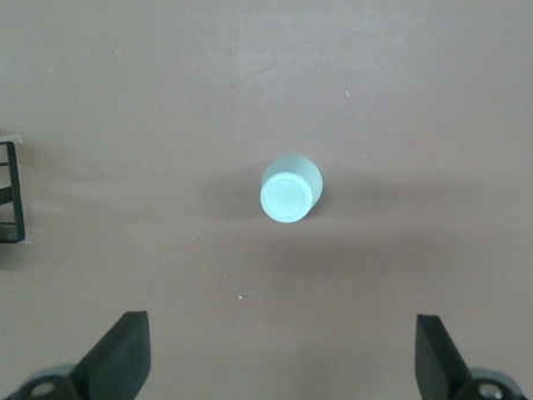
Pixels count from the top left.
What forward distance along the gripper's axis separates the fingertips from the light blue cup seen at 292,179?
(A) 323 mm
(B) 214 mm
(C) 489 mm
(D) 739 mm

(A)

